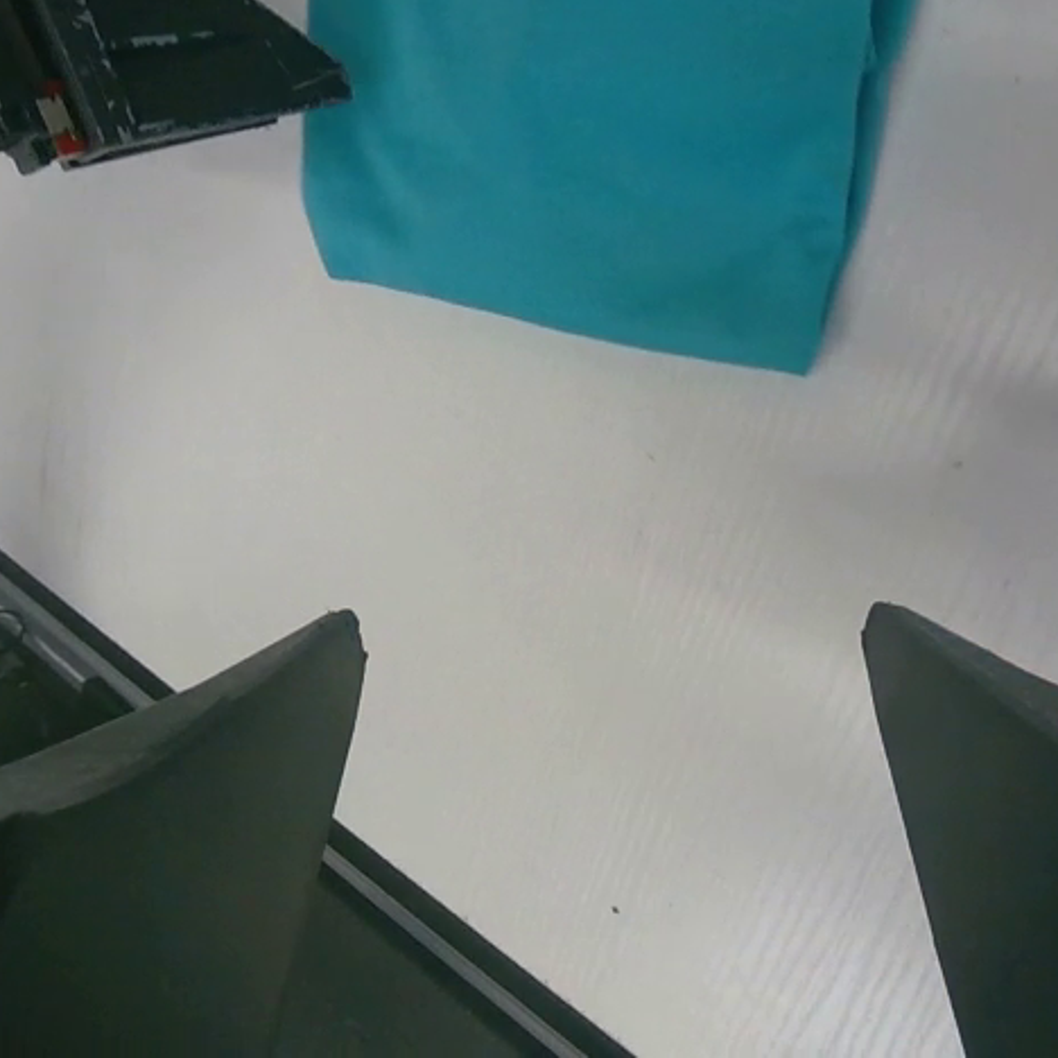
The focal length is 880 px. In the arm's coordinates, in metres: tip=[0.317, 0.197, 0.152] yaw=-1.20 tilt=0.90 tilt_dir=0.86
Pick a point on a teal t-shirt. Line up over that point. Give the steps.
Teal t-shirt: pixel (597, 157)
Where the gripper would land: (848, 536)
Offset right in the picture ~ -0.087 m
Offset up in the picture ~ 0.123 m
Picture right, in the arm's axes = (cos(yaw), sin(yaw)) = (cos(-1.20), sin(-1.20)) = (0.362, -0.932)
Picture up, in the arm's axes = (-sin(yaw), cos(yaw)) = (0.932, 0.362)
Move = offset right * picture right + offset up * picture up = -0.087 * (0.362, -0.932) + 0.123 * (0.932, 0.362) = (0.083, 0.126) m
New position = tip + move = (0.317, 0.197) + (0.083, 0.126) = (0.400, 0.323) m
Length of the move = sqrt(0.083**2 + 0.126**2) = 0.151 m
Already lined up (within 0.02 m)? 0.151 >= 0.02, so no
